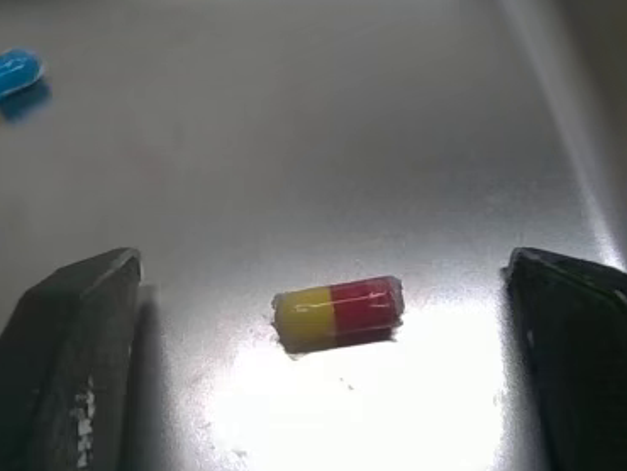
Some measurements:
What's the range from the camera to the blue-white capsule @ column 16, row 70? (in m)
about 0.13 metres
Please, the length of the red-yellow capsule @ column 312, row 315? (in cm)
about 2 centimetres
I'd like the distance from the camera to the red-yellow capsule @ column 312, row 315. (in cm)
about 10 centimetres
